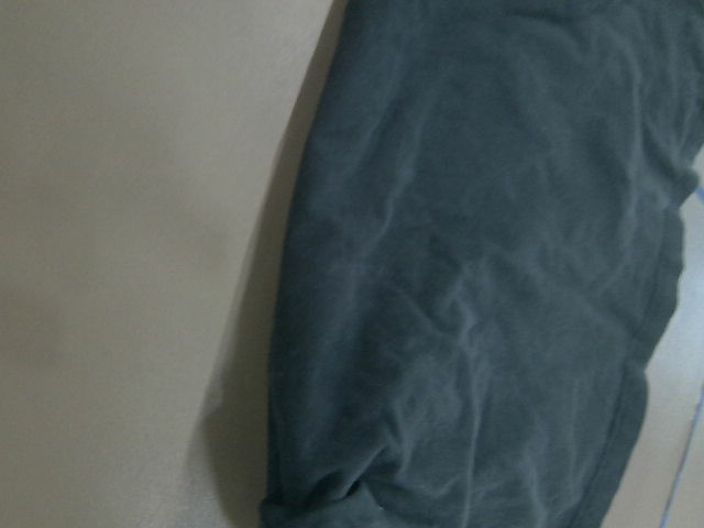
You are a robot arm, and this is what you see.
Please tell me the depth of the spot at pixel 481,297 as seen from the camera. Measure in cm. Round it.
30

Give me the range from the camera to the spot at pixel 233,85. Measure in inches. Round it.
8

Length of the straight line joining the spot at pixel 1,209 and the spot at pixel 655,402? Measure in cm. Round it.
52

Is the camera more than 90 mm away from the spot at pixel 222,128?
Yes

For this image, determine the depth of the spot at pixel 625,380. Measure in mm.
413

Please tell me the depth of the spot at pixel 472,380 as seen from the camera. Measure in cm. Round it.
29

